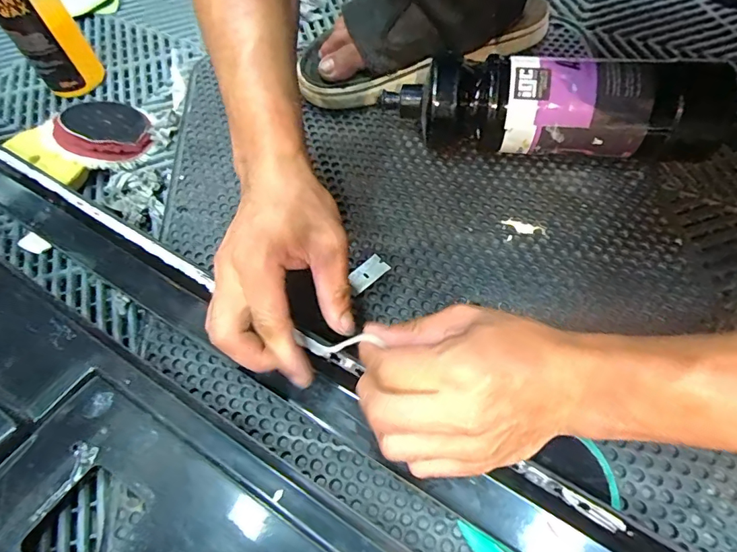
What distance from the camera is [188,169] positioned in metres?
0.456

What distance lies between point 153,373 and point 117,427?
44 millimetres

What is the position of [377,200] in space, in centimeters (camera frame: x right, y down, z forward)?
(0.8, -6.8, 42.3)

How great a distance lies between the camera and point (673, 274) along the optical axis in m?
0.369

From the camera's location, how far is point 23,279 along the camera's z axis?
0.408m

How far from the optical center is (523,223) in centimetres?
39.5

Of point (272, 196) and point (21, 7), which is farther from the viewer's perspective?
point (21, 7)

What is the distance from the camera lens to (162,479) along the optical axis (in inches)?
12.26

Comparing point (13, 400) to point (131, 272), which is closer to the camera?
point (13, 400)

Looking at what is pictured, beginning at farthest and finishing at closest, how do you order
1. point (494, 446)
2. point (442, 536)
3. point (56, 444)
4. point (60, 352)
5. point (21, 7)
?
point (21, 7) → point (60, 352) → point (56, 444) → point (442, 536) → point (494, 446)

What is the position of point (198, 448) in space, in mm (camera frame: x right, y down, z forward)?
(-117, 119, 324)

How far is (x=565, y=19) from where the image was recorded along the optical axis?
1.765 ft

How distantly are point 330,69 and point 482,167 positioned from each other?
18.6cm

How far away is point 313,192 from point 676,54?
0.460 m

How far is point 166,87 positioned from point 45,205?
0.658 ft

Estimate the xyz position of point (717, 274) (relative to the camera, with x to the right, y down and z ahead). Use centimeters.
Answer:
(27.8, -0.2, 37.1)

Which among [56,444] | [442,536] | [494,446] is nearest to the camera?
[494,446]

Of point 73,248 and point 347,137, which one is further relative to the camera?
point 347,137

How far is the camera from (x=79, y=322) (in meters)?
0.381

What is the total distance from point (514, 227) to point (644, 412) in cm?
19.2

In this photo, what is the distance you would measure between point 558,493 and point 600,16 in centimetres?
52.8

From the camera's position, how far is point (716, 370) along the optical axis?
0.217 metres

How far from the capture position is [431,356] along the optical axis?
0.786ft
